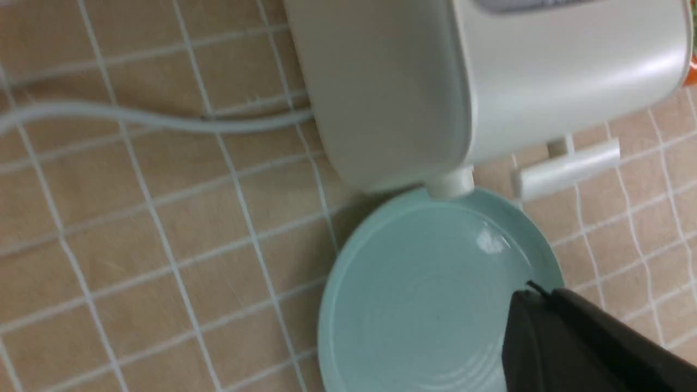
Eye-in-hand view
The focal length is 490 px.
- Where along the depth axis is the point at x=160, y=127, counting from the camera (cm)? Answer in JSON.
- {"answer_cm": 27.4}
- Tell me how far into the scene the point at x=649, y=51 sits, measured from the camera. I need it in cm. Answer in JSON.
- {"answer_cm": 19.9}
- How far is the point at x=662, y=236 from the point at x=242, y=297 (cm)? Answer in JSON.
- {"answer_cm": 37.4}
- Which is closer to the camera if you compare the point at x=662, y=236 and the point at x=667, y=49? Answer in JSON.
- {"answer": "point at x=667, y=49"}
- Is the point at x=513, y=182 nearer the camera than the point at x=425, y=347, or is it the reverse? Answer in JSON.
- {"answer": "point at x=513, y=182"}
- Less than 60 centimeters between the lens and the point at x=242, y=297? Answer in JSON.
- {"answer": true}
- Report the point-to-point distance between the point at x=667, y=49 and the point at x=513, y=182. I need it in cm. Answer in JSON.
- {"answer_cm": 8.4}
